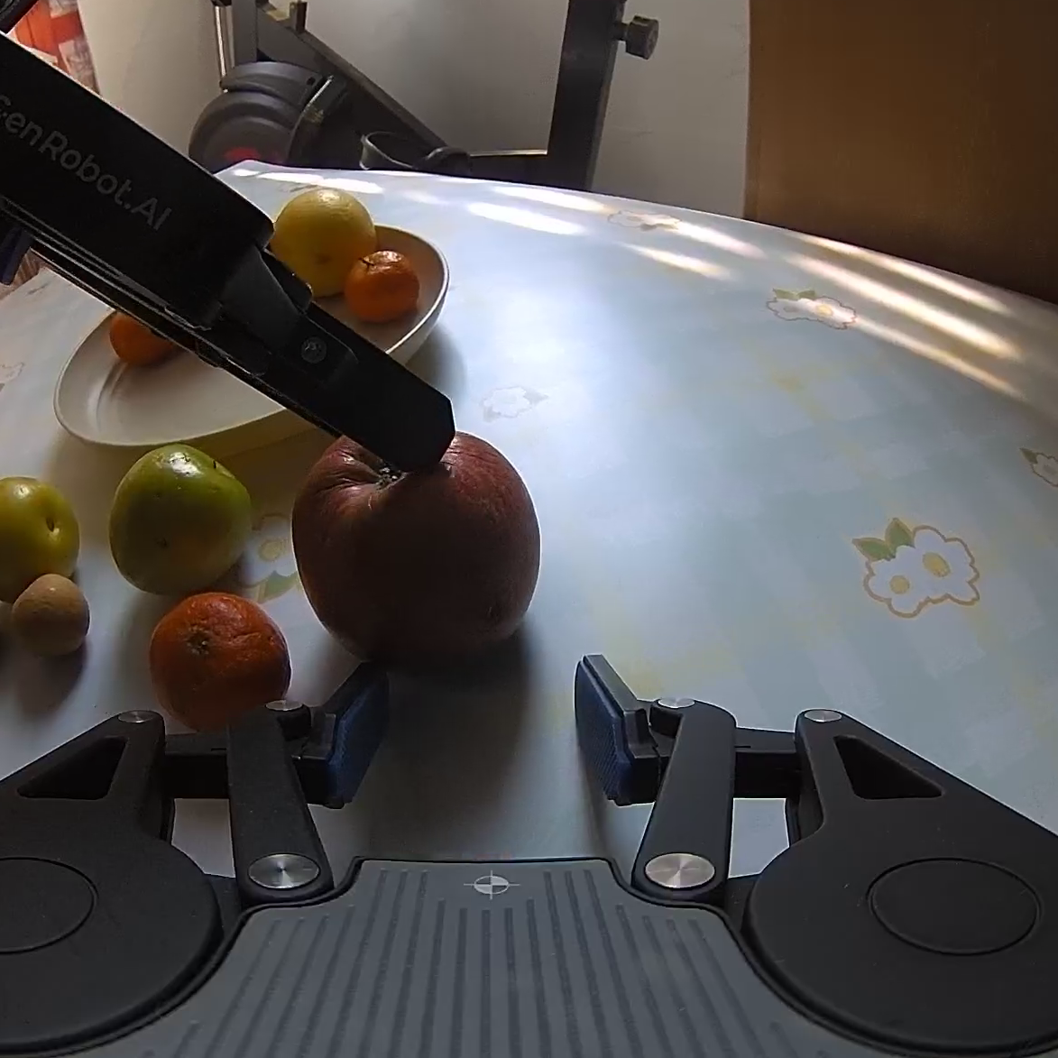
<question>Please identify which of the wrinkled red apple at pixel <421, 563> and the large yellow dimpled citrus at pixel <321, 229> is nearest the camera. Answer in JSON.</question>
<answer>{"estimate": "wrinkled red apple"}</answer>
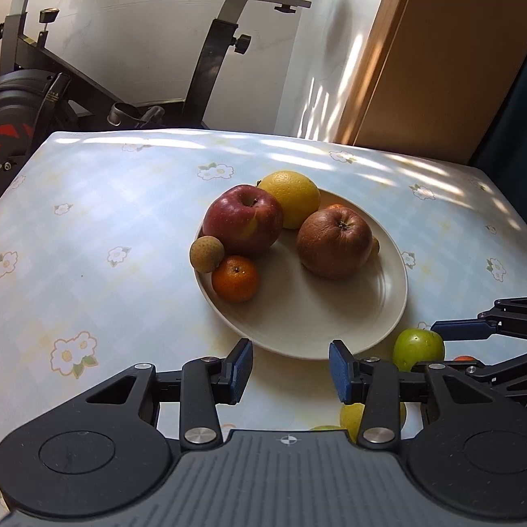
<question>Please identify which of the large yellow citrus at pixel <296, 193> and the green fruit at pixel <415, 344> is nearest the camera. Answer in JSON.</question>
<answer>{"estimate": "green fruit"}</answer>
